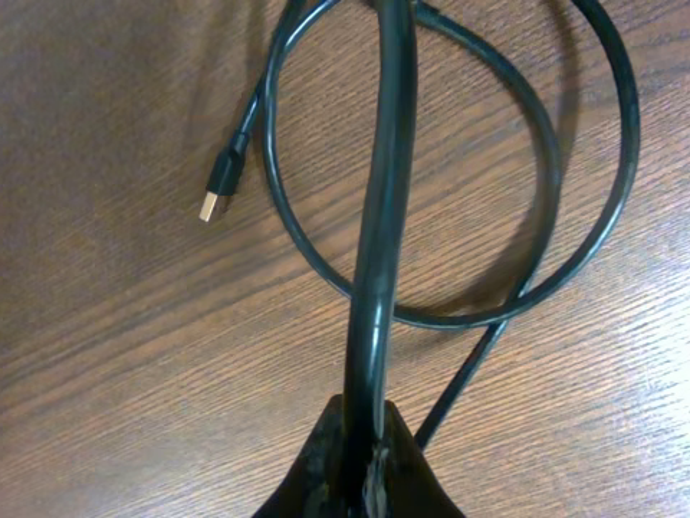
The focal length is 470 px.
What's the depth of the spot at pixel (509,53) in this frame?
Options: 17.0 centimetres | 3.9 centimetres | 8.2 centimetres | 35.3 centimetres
17.0 centimetres
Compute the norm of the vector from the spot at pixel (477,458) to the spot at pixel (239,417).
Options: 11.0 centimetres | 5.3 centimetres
11.0 centimetres
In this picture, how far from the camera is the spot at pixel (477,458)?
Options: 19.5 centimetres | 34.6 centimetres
19.5 centimetres
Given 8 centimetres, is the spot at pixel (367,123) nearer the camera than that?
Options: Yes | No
No
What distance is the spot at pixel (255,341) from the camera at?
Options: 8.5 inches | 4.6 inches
8.5 inches
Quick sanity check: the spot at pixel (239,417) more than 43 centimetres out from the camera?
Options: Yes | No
No
